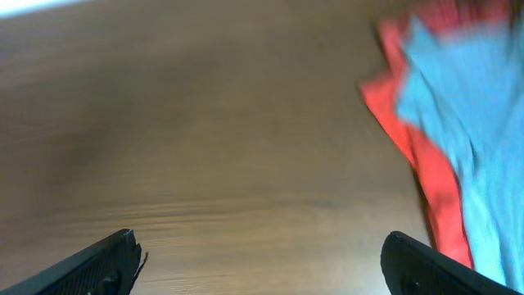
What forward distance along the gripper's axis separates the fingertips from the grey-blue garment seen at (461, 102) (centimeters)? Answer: 25.8 centimeters.
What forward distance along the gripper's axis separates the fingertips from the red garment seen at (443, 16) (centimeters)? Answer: 34.7 centimeters.
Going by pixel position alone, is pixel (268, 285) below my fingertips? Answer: Yes.
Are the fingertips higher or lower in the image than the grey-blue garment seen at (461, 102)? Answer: Lower.
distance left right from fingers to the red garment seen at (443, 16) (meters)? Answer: Right by 0.259 meters.
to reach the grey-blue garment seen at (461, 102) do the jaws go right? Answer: Yes.
